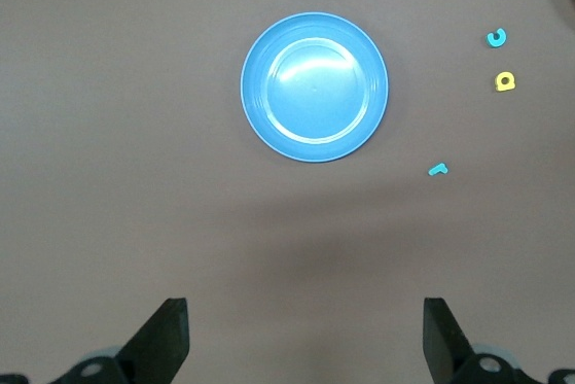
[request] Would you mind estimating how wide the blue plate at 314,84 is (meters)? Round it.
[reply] 0.20 meters.
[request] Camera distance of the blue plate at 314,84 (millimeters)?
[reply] 547 millimeters.
